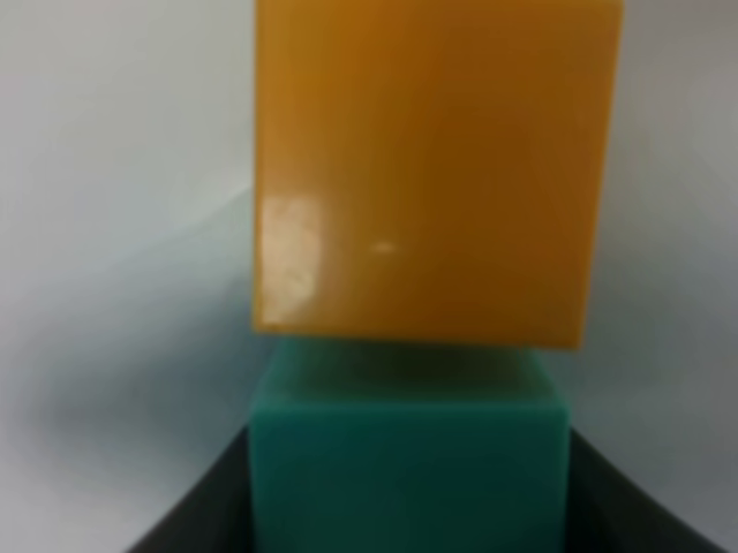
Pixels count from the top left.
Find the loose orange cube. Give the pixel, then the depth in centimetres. (x=432, y=173), 8 cm
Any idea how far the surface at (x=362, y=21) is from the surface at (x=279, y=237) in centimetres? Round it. about 3 cm
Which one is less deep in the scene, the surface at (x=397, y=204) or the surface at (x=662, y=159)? the surface at (x=397, y=204)
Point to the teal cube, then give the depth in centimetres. (x=409, y=462), 9 cm
